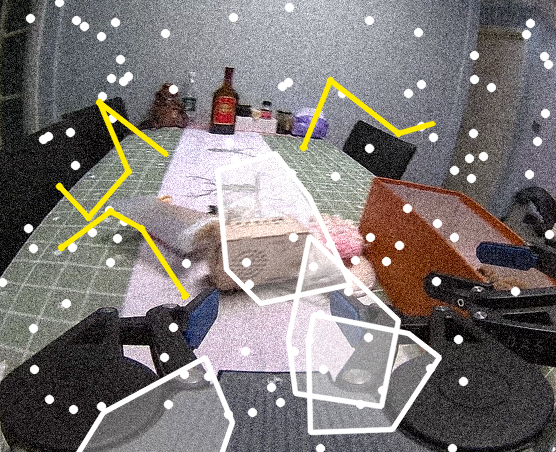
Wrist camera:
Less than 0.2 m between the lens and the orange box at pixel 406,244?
no
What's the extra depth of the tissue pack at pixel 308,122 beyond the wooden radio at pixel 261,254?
Around 0.83 m deeper.
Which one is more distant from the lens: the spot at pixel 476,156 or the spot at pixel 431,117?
That would be the spot at pixel 476,156.
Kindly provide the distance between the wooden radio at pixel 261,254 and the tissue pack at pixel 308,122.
Somewhere around 0.97 m.
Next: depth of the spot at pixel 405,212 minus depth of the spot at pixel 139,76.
Close to -0.62 m.
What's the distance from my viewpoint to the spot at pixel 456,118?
It's 1.37 m away.
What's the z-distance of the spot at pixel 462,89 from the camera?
It's roughly 1.28 m from the lens.
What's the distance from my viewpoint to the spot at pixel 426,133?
It's about 1.38 m away.
